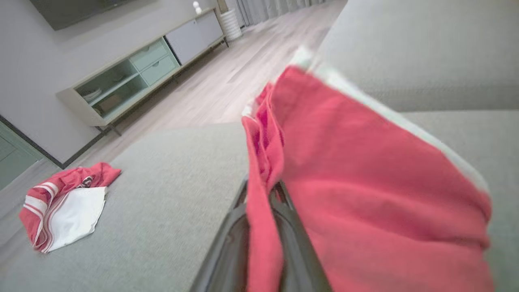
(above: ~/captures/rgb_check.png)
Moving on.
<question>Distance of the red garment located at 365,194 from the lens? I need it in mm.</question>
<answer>149 millimeters.</answer>
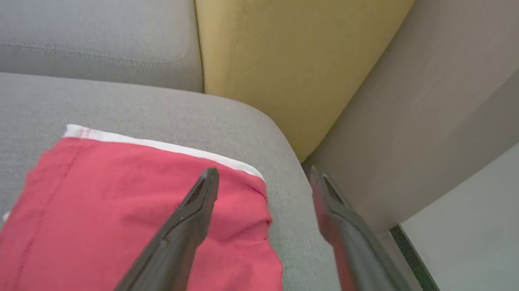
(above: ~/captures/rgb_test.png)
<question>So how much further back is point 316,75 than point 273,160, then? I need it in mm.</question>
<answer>127 millimeters.</answer>
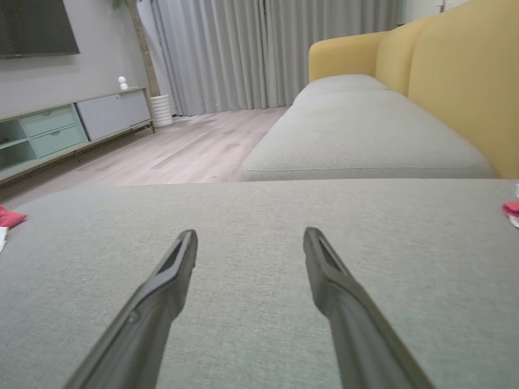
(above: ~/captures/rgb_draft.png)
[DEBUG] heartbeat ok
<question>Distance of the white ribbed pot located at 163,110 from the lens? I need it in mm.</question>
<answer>3300 millimeters.</answer>
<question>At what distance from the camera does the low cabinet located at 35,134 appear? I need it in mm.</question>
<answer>1808 millimeters.</answer>
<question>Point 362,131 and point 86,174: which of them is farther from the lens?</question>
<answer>Point 86,174.</answer>
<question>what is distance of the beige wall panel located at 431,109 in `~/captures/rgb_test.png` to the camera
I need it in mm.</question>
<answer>376 millimeters.</answer>
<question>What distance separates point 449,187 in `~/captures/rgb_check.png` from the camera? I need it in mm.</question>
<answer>143 millimeters.</answer>
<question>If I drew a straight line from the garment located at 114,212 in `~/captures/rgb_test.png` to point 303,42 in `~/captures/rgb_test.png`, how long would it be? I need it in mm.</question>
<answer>341 millimeters.</answer>
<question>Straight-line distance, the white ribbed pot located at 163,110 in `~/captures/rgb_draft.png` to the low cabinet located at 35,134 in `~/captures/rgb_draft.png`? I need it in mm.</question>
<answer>1658 millimeters.</answer>
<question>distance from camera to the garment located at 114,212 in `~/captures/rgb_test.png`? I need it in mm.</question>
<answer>176 millimeters.</answer>
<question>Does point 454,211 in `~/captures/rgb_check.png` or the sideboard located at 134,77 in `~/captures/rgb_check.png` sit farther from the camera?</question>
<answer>The sideboard located at 134,77 in `~/captures/rgb_check.png`.</answer>
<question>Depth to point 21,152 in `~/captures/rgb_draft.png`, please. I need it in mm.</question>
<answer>1815 millimeters.</answer>
